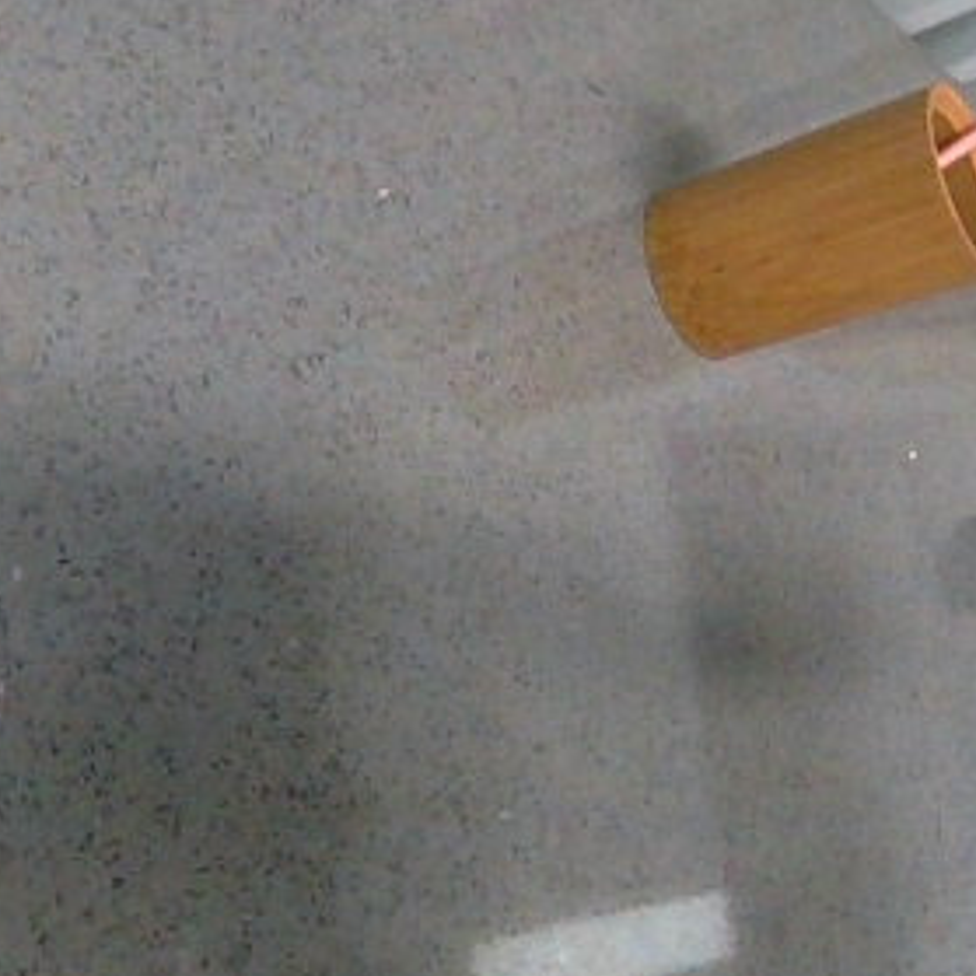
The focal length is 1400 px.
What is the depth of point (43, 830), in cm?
29.9
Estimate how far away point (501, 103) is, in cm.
53.4
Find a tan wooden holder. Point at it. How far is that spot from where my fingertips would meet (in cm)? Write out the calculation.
Where the fingertips would meet: pixel (586, 630), depth ≈ 10.2 cm
Tan wooden holder: pixel (841, 225), depth ≈ 53.3 cm
Ahead = object depth - fingertip depth = 53.3 - 10.2 = 43.1 cm
Right of the fingertips ≈ 14.1 cm
Down from the fingertips ≈ -7.6 cm
Distance = √(ahead² + right² + down²) = √(43.1² + 14.1² + (-7.6)²) = 46.0 cm
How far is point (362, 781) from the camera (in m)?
0.376
